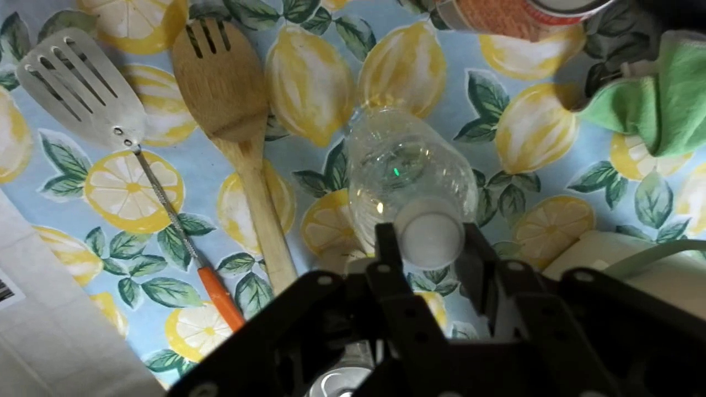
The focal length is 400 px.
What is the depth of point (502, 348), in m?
0.094
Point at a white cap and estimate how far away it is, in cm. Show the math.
Location: (431, 237)
Endpoints: (421, 197), (438, 268)
Size in the image = sqrt((438 - 421)**2 + (268 - 197)**2) = 73 px
Actual size ~ 2.9 cm
Distance from the camera = focal length * actual size / size in the image = 400 * 2.9 / 73 = 15.9 cm
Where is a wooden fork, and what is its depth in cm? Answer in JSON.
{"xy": [226, 94], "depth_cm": 31.8}
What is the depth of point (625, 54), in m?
0.331
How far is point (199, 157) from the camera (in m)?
0.339
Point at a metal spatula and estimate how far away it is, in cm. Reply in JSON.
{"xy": [82, 89], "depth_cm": 29.4}
